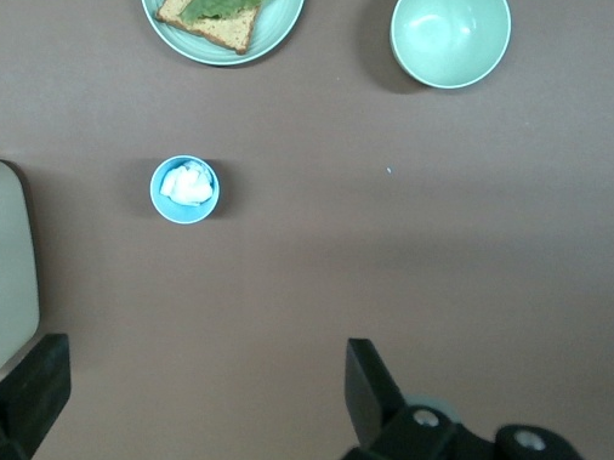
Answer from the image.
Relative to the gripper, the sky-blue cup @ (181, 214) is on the left.
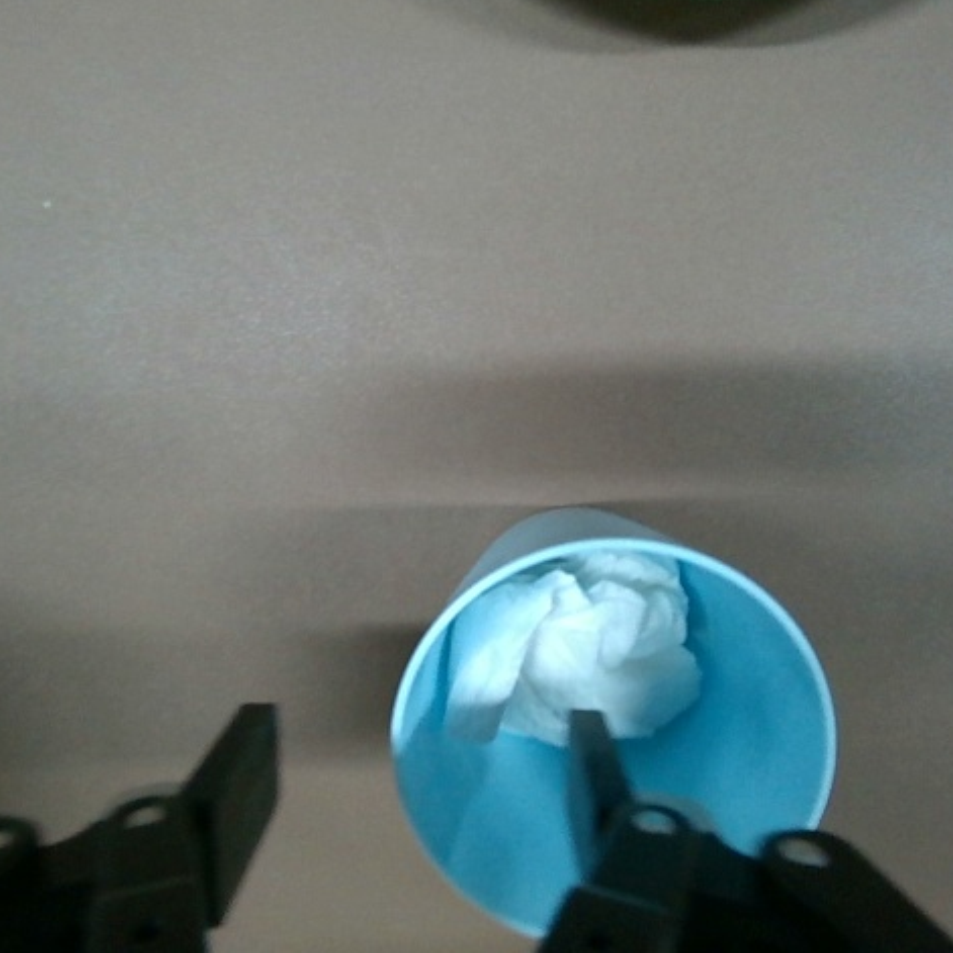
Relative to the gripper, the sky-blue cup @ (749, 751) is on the right.
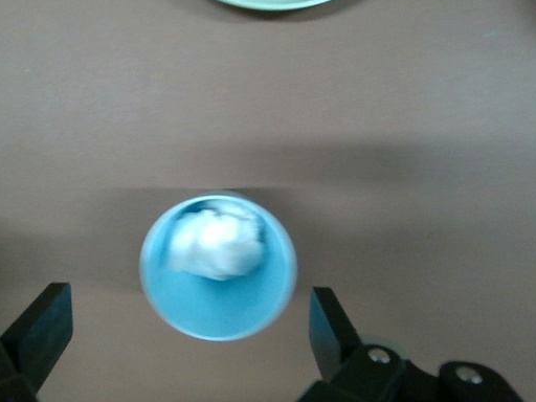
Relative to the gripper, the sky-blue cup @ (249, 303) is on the right.
